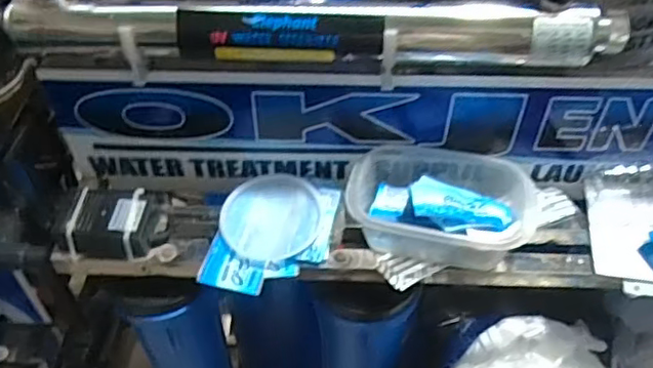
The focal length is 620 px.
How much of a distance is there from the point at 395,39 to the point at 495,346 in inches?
16.46

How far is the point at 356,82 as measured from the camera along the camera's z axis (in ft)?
1.962

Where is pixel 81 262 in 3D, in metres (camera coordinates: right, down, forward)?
(-0.256, 0.083, 0.643)

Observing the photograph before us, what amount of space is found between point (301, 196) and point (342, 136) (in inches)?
3.12

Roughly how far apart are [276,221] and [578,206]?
1.098 ft

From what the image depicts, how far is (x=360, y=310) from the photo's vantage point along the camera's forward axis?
69.8 cm

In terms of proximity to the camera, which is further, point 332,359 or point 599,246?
point 332,359

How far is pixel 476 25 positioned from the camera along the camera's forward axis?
1.817 ft

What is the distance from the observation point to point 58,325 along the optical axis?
930mm

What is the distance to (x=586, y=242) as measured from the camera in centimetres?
65.5

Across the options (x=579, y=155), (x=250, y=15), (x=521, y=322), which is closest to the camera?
(x=250, y=15)

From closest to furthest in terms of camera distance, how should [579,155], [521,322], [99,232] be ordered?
[99,232]
[579,155]
[521,322]

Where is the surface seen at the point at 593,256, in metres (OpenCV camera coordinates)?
(0.277, 0.076, 0.650)

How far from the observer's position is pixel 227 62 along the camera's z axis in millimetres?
582

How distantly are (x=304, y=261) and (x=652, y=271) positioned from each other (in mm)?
351

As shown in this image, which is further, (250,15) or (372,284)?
(372,284)

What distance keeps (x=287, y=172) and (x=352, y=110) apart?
0.114 metres

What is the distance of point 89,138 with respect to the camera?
66.9cm

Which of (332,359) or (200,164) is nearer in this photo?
(200,164)

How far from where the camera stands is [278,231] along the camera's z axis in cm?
66.5

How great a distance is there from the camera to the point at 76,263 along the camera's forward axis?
0.644 meters

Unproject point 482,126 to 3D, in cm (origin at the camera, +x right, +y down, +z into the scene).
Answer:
(17.9, -6.6, 71.7)

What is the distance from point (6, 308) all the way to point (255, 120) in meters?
0.512
